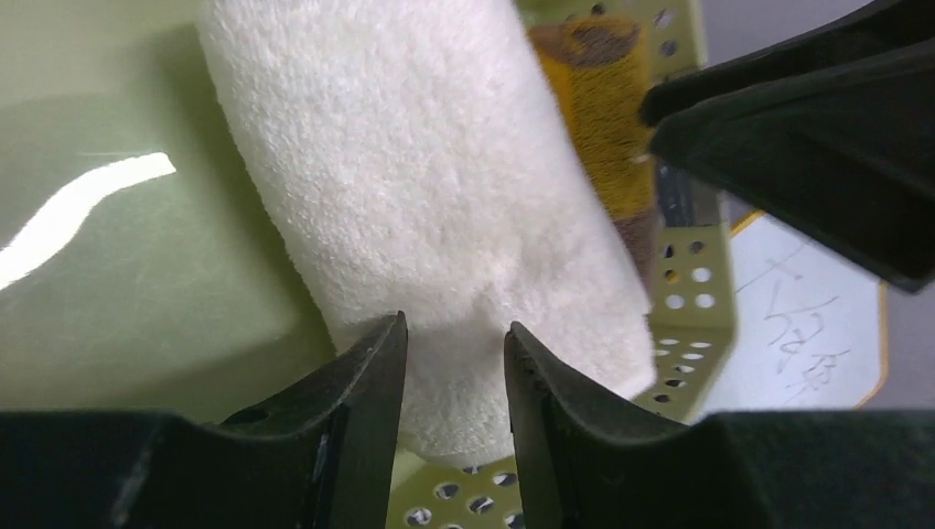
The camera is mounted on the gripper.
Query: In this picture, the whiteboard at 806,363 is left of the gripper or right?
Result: right
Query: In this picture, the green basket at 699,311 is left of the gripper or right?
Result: right
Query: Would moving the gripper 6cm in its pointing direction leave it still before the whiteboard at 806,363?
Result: yep
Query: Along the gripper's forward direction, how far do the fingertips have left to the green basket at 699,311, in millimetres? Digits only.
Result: 54
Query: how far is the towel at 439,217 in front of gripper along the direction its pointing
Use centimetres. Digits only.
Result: 1.7
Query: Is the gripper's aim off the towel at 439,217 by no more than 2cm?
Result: nope
